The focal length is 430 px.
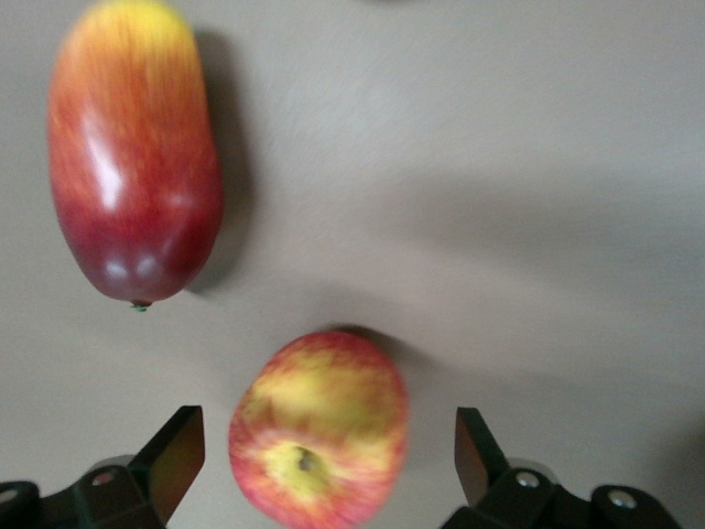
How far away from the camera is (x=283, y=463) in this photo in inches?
6.16

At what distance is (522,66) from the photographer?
16.5 centimetres

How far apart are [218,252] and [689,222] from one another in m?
0.205

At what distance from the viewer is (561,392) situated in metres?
0.192

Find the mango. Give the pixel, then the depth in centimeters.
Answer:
(132, 154), 15.3 centimeters

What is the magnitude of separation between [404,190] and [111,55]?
12.1cm

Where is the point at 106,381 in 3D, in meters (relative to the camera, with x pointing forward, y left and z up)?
(0.254, 0.149, -0.067)

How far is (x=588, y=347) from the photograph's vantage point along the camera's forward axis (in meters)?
0.184

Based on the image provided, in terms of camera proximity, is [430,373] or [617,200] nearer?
[617,200]

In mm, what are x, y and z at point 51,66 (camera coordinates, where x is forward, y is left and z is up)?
(212, 153, 101)

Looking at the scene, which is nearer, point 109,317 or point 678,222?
point 678,222

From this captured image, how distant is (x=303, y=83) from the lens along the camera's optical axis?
0.186 metres

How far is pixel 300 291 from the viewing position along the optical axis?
0.211m

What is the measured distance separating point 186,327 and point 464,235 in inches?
6.04

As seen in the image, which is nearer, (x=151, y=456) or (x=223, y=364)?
(x=151, y=456)

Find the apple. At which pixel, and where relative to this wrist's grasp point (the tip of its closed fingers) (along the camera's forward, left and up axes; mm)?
(321, 430), offset (-16, 2, 6)

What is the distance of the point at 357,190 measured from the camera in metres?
0.192

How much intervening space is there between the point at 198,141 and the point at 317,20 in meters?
0.072

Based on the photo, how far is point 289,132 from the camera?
0.193 meters
